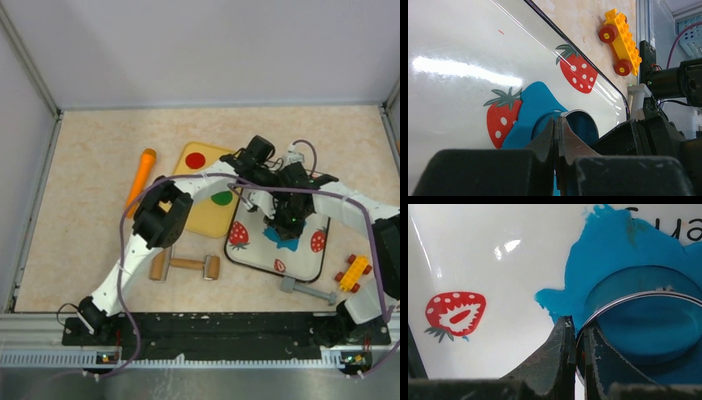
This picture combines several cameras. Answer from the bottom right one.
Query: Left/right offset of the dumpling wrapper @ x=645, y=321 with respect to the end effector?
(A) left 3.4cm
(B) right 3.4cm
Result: B
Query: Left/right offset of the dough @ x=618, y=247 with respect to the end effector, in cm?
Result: right 1.9cm
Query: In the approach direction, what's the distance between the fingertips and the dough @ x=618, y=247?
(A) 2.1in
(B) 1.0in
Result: B
